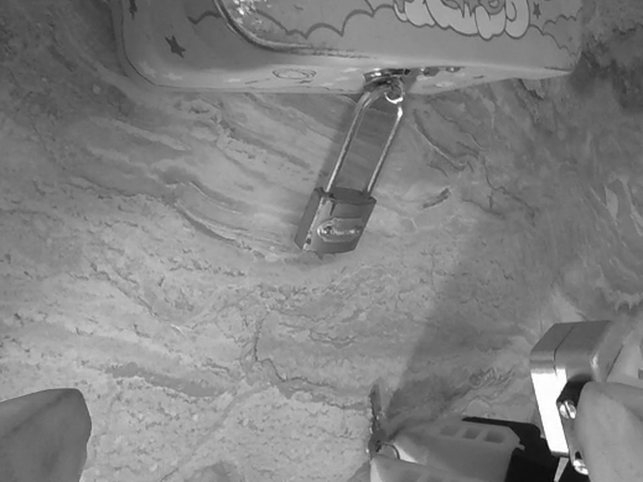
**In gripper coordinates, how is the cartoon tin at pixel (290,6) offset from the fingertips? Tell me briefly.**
I'd say 0.008 m to the left, 0.069 m up and 0.057 m forward.

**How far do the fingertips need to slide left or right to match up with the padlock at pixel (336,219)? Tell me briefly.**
Should be 0.006 m to the right.

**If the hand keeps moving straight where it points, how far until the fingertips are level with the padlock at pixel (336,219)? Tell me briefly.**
Approximately 0.114 m.

